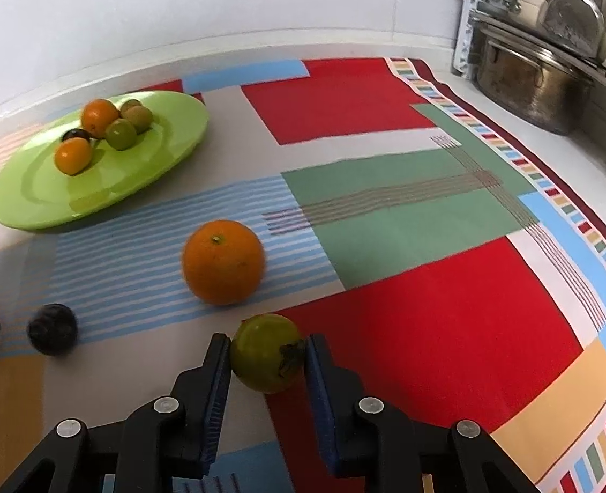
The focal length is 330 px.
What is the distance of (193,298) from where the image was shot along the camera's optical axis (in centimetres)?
16.4

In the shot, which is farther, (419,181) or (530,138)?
(530,138)

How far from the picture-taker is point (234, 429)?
12.0cm

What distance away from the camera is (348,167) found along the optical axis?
0.821ft

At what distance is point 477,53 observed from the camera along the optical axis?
0.42 metres

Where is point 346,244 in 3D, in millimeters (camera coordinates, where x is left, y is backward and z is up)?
(-26, -195, 1)

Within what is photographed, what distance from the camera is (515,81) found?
358 millimetres

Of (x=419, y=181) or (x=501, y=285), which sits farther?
(x=419, y=181)

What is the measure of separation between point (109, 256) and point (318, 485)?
17.2 centimetres

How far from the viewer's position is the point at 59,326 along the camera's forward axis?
4.90 inches

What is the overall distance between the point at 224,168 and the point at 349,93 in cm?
20.0

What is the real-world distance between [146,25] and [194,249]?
0.34m

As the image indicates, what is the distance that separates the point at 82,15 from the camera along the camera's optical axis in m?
0.25

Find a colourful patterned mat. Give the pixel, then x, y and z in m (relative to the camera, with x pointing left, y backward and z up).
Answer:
(397, 229), at (-0.061, -0.206, 0.011)

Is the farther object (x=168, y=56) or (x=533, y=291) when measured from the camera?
(x=168, y=56)

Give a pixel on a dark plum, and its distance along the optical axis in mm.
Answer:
(52, 329), 121 mm

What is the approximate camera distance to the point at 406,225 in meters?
0.21

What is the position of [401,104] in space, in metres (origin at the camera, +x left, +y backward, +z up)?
(-0.118, -0.348, 0.164)

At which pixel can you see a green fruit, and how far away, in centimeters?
(266,360), 10.8 centimeters

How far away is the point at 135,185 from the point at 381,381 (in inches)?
7.41
